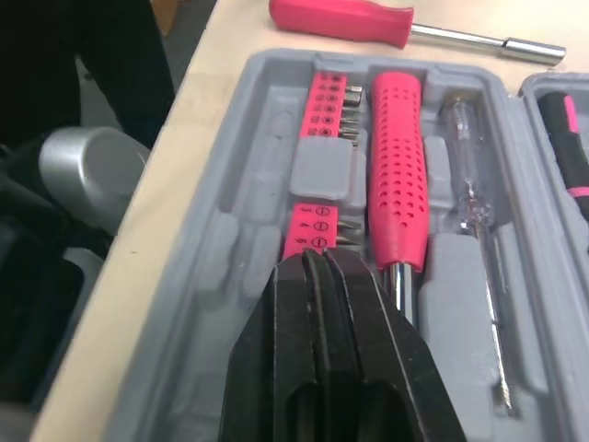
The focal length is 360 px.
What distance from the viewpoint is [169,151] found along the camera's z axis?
0.562 feet

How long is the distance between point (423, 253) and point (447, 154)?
0.056 meters

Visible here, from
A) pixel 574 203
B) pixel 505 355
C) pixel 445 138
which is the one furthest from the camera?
pixel 445 138

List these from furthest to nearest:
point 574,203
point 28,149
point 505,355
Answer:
1. point 28,149
2. point 574,203
3. point 505,355

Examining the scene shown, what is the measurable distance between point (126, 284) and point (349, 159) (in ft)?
0.313

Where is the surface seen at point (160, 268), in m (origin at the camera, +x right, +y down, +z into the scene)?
(-0.051, 0.017, 0.139)

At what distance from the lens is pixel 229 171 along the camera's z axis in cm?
14.1

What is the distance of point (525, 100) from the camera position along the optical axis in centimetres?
16.5

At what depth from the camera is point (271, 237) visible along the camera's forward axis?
0.423 ft

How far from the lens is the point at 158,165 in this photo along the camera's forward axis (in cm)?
16.7

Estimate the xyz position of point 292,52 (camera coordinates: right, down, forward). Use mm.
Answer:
(-2, -82, 177)

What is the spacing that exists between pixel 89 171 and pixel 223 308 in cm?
24.0

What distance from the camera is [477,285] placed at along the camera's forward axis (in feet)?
0.382

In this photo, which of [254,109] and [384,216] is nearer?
[384,216]

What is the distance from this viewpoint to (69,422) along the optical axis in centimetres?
11.2

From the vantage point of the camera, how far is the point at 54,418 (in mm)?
112

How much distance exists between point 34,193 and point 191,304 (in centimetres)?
24.2

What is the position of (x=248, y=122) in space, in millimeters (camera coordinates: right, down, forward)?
(-21, -43, 159)

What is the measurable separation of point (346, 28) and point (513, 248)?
162 mm

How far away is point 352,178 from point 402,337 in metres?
0.086

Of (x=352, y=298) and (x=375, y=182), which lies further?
(x=375, y=182)

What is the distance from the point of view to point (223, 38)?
22.4 cm

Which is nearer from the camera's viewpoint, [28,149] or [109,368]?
[109,368]
